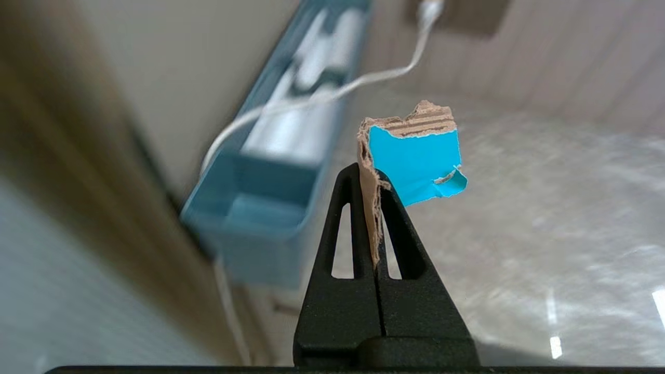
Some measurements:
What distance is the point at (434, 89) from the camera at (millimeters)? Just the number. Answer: 737
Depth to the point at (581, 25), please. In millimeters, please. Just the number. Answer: 570
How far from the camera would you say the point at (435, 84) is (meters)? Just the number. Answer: 0.729
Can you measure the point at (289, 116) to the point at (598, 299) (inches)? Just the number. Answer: 19.8
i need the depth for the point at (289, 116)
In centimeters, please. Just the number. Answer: 44.9
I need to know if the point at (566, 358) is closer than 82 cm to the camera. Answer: yes
